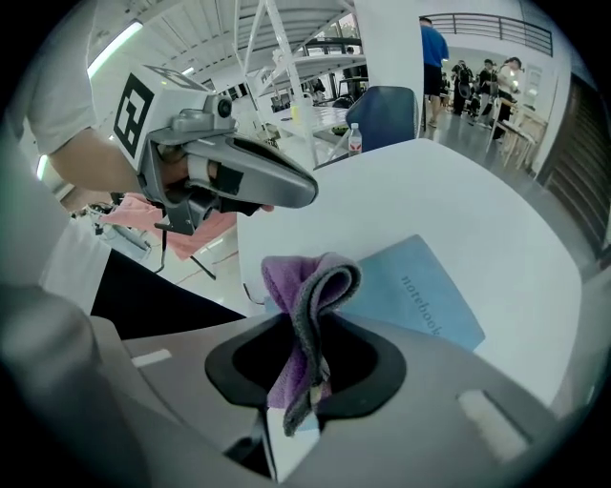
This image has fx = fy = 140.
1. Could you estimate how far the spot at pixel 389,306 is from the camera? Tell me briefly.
That's 0.130 m.
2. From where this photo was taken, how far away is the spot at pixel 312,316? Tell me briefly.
That's 0.091 m.
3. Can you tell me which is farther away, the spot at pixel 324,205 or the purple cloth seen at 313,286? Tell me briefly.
The more distant is the spot at pixel 324,205.
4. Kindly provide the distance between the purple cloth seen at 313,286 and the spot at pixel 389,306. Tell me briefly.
About 0.099 m.
